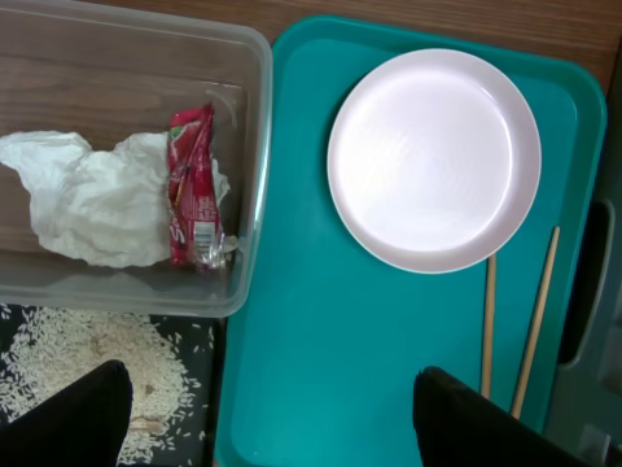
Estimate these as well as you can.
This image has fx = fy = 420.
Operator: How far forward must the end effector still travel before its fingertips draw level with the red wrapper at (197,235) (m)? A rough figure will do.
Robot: Approx. 0.22 m
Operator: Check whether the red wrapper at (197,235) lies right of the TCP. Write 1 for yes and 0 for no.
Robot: 0
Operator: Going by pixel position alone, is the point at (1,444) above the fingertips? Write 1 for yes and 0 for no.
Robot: 0
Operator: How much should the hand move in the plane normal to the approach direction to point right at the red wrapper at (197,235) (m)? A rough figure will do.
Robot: Left: 0.06 m / down: 0.07 m
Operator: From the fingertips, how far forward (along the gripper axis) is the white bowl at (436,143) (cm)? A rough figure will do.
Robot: Approx. 30 cm
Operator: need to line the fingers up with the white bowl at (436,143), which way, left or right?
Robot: Right
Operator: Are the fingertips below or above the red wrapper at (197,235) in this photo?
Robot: Below
